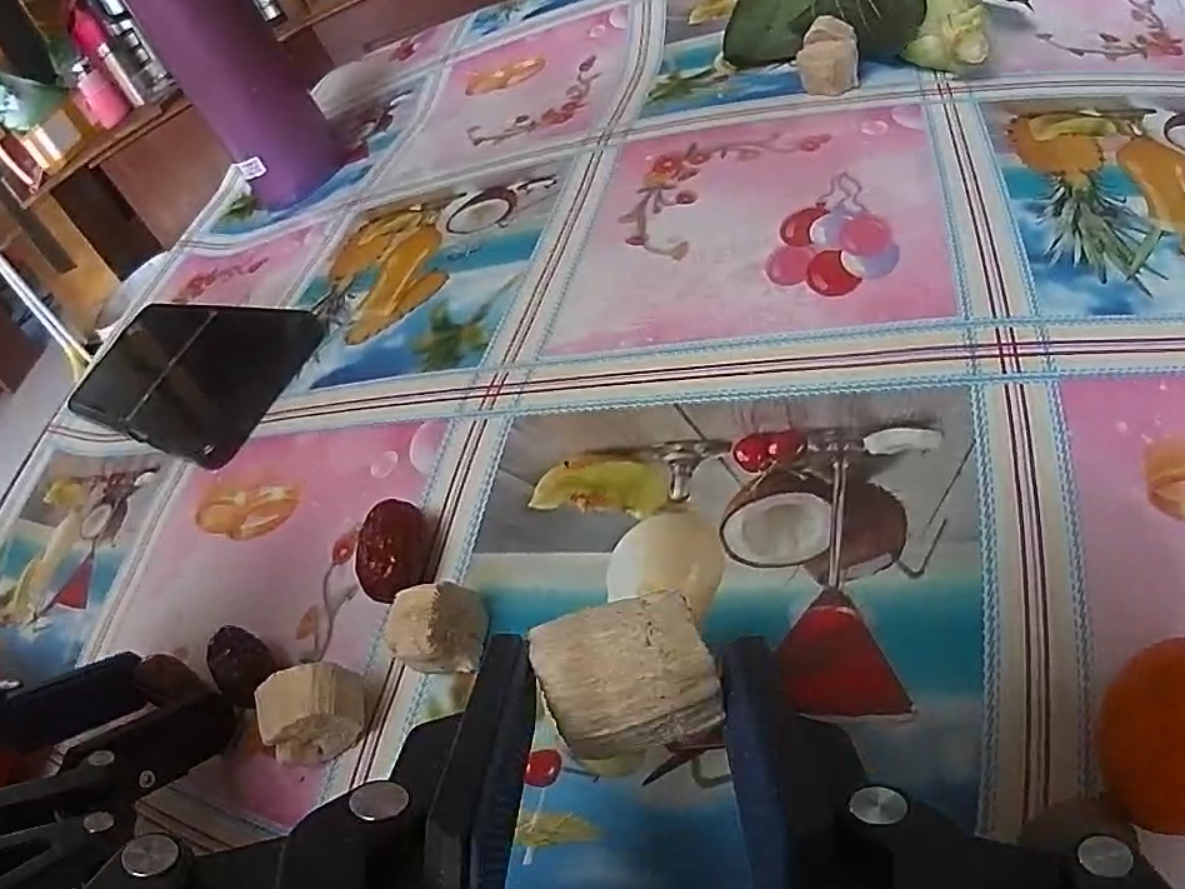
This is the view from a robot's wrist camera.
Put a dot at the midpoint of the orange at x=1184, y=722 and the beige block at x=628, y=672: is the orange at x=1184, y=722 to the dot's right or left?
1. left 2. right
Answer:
2. right
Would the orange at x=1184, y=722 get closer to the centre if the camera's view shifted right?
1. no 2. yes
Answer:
2. yes
